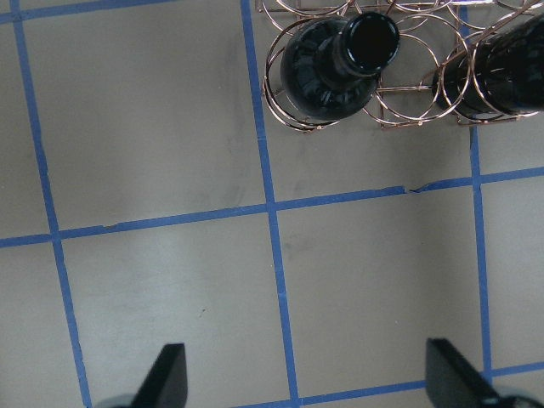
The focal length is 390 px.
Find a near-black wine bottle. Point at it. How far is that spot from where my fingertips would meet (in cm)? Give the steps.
Where the fingertips would meet: at (303, 349), depth ≈ 16.0 cm
Near-black wine bottle: at (335, 59), depth ≈ 20.8 cm
Ahead = object depth - fingertip depth = 20.8 - 16.0 = 4.8 cm
Right of the fingertips ≈ 2.0 cm
Down from the fingertips ≈ -13.5 cm
Straight-line distance = √(ahead² + right² + down²) = √(4.8² + 2.0² + (-13.5)²) = 14.5 cm
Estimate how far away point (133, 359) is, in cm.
46.0
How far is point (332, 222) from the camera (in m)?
0.450
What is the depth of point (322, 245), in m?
0.453
